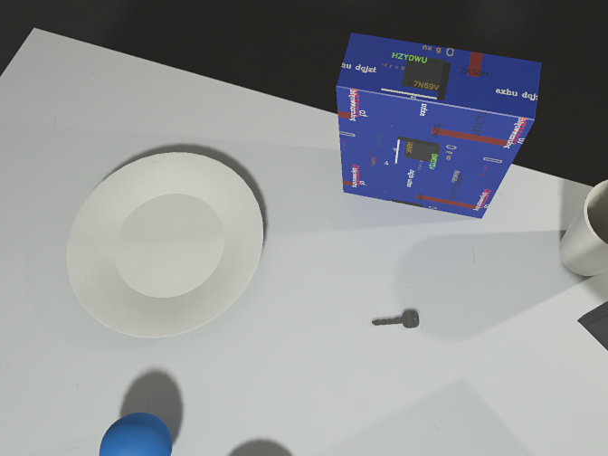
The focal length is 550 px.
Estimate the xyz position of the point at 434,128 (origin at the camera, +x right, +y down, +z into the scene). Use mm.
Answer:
(117, -89, 486)

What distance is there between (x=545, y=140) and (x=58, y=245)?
1.176 metres

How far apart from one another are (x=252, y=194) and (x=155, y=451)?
11.38 inches

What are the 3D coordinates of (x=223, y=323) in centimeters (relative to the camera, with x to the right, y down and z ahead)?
(-8.9, 10.6, 61.7)

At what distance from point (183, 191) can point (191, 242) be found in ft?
0.221

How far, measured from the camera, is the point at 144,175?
68.0 cm

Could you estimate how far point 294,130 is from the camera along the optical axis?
0.700 m

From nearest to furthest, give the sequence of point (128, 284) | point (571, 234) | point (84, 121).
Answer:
point (571, 234) → point (128, 284) → point (84, 121)

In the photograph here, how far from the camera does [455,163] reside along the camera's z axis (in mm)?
531

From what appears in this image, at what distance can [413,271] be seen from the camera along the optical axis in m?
0.617

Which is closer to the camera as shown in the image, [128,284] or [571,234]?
[571,234]

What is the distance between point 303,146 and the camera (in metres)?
0.691

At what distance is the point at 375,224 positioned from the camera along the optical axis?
643mm

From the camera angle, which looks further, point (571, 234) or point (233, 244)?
point (233, 244)

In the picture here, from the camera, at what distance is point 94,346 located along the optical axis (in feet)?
2.041

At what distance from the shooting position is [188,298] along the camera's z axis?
2.050 ft

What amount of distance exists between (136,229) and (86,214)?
0.194ft
